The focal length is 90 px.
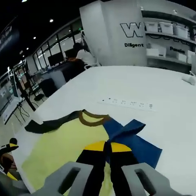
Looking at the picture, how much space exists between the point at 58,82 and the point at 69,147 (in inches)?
88.54

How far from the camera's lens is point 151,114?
0.29 m

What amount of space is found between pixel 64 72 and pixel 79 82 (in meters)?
1.51

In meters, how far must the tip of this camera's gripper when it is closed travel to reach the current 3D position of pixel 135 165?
0.07

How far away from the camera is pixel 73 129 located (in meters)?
0.32

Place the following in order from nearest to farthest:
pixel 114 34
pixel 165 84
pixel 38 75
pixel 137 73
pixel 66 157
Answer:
pixel 66 157 < pixel 165 84 < pixel 137 73 < pixel 114 34 < pixel 38 75

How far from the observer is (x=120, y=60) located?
2336mm

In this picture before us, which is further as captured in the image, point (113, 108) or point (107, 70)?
point (107, 70)

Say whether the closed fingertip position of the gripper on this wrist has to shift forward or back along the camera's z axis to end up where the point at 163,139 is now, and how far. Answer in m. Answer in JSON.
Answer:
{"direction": "forward", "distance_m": 0.067}

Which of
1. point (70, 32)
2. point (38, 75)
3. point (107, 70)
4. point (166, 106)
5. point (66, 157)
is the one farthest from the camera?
point (38, 75)

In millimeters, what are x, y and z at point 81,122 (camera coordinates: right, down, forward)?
(-71, 98, 343)

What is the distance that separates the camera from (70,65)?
2008 mm

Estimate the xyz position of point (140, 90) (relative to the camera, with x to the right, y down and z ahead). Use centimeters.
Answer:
(23.5, -4.4, 43.1)

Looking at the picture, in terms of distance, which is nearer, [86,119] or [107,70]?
[86,119]

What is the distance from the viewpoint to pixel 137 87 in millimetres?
462

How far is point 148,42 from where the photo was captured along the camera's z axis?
1637 millimetres

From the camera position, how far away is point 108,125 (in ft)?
0.98

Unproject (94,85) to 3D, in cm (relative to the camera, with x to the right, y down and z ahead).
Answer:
(-2.1, -8.3, 59.0)

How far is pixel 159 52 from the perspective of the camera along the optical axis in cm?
136.2

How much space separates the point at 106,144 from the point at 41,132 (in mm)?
399

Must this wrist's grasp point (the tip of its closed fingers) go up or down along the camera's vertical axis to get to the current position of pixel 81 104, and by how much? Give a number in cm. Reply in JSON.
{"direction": "up", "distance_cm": 2.9}

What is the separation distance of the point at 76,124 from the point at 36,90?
4273 mm

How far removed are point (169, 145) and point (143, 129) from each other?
0.11 meters

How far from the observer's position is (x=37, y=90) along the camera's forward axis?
3.48m

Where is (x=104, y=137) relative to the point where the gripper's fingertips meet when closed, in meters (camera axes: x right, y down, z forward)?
(-0.003, 0.067, 0.140)

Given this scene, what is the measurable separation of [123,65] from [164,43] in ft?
4.60

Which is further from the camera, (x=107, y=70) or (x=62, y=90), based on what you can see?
(x=107, y=70)
